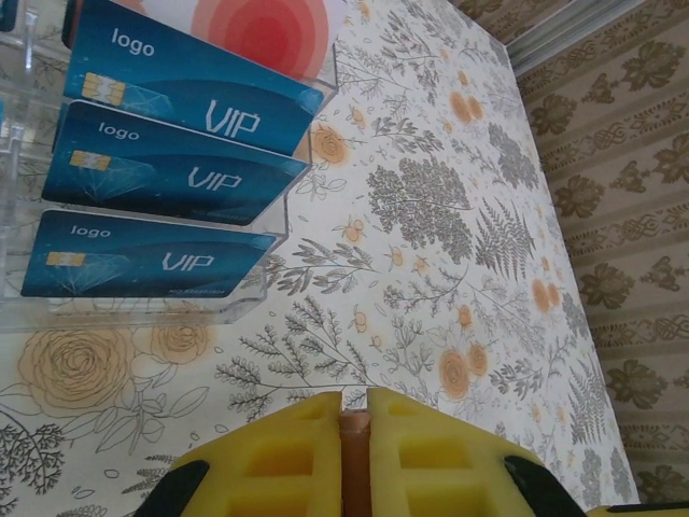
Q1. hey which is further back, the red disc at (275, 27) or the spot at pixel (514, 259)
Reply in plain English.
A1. Looking at the red disc at (275, 27) and the spot at pixel (514, 259), the one further back is the spot at pixel (514, 259).

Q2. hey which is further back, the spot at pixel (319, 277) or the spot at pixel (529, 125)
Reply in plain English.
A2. Looking at the spot at pixel (319, 277) and the spot at pixel (529, 125), the one further back is the spot at pixel (529, 125).

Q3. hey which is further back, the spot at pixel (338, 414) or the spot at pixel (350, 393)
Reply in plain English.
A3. Looking at the spot at pixel (338, 414) and the spot at pixel (350, 393), the one further back is the spot at pixel (350, 393).

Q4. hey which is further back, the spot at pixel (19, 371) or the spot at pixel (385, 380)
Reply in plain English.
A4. Looking at the spot at pixel (19, 371) and the spot at pixel (385, 380), the one further back is the spot at pixel (385, 380).

